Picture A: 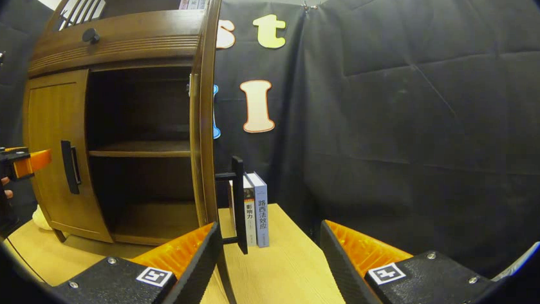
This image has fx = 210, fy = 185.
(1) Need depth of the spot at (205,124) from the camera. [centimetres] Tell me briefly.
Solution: 17 centimeters.
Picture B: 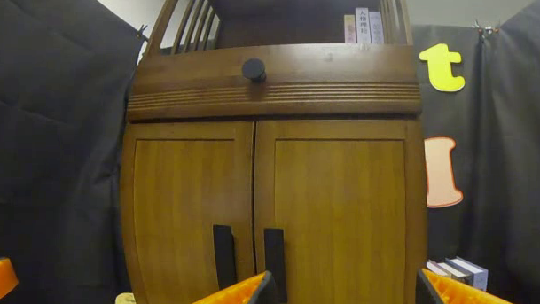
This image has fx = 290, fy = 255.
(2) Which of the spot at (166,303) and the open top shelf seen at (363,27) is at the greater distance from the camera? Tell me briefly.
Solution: The open top shelf seen at (363,27) sits farther back.
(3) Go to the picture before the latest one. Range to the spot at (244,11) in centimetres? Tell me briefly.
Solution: About 105 centimeters.
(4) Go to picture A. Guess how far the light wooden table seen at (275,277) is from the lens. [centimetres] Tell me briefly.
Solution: It's 47 centimeters away.
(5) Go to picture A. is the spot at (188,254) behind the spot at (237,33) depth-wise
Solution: no
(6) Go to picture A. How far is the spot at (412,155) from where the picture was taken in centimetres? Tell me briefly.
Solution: Estimated at 54 centimeters.
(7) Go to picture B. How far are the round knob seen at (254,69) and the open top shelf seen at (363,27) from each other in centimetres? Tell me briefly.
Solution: Straight line: 42 centimeters.
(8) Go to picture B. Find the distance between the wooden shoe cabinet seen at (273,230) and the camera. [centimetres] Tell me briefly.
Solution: 42 centimeters or so.
